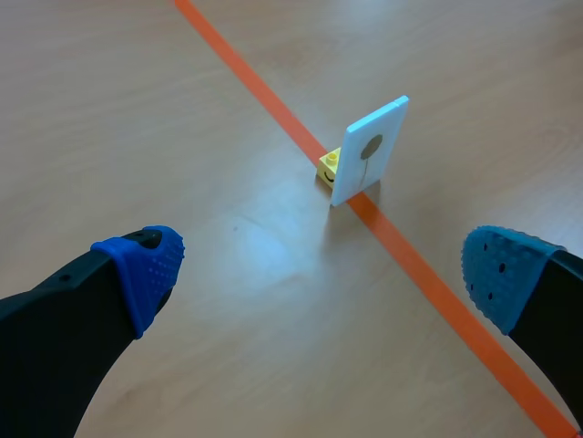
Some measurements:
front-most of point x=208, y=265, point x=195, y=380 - Point x=195, y=380.
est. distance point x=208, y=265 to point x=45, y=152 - 168 mm.
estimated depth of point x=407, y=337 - 242 mm.
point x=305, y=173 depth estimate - 299 mm.
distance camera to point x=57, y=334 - 68 mm.
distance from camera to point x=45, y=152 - 286 mm.
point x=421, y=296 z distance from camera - 257 mm.
